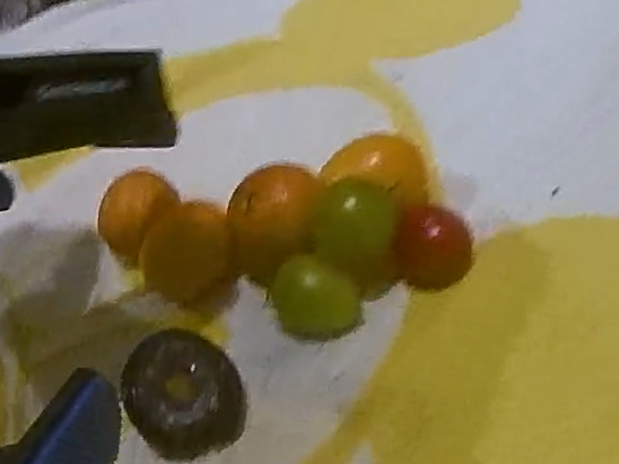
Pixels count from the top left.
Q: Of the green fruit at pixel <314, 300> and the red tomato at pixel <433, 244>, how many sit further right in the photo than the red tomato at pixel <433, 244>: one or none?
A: None
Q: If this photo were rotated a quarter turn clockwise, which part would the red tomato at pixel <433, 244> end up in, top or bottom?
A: Bottom
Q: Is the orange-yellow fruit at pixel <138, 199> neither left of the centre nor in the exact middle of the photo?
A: No
